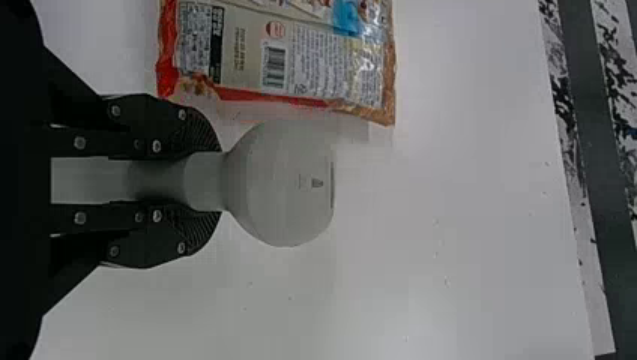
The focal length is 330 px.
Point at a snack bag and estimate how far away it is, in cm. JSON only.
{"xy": [301, 53], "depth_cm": 26.8}
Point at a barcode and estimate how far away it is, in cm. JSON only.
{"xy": [272, 53], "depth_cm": 25.9}
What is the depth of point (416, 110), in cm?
36.1
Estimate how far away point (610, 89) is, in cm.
191.3
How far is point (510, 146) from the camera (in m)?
0.406
